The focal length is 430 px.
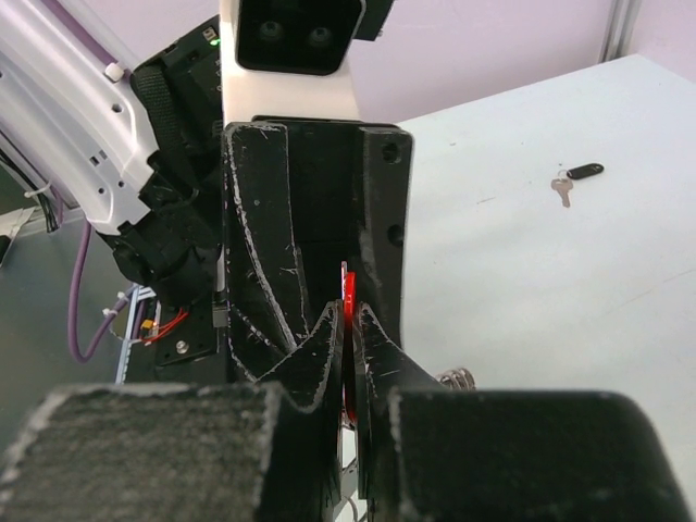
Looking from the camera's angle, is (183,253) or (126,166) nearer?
(126,166)

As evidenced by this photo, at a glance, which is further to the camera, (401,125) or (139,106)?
(401,125)

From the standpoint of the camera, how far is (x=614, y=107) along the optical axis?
0.634 metres

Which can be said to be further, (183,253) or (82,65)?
(183,253)

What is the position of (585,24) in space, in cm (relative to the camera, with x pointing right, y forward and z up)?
(39.6, 71.6, 40.7)

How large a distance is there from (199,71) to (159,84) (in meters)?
0.024

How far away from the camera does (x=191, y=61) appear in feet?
0.687

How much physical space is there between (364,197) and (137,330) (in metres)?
0.457

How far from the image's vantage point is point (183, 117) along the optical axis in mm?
230

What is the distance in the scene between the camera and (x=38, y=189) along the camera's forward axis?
2.267 feet

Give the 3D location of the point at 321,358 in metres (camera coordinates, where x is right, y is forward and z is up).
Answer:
(-0.007, 0.093, -0.021)

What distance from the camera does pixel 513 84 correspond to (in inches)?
30.18

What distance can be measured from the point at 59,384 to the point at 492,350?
48.4 centimetres

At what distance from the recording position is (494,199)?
55.2 cm

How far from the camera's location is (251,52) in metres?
0.164

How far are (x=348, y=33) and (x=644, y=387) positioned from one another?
0.381 metres

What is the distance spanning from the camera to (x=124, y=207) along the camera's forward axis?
0.399m

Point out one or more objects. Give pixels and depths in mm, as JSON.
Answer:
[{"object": "red-headed key", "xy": [350, 291], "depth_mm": 138}, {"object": "small black-headed key", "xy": [575, 175], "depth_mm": 549}]
